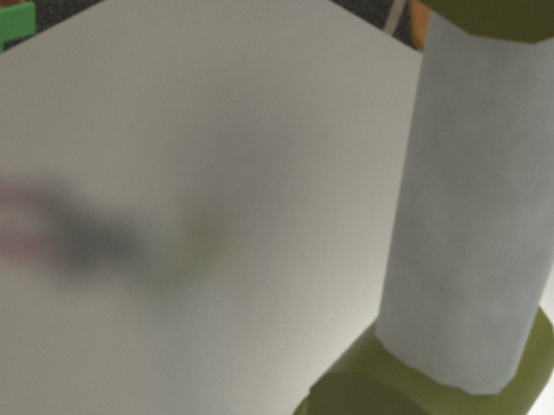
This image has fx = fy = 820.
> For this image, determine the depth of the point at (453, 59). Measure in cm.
roughly 31.7 centimeters
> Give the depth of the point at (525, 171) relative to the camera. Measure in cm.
roughly 32.8 centimeters
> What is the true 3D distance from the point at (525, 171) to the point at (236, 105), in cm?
roughly 51.5 centimeters
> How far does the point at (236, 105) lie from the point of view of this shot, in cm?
roughly 81.6 centimeters
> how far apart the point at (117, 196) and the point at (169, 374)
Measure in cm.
roughly 17.6 centimeters
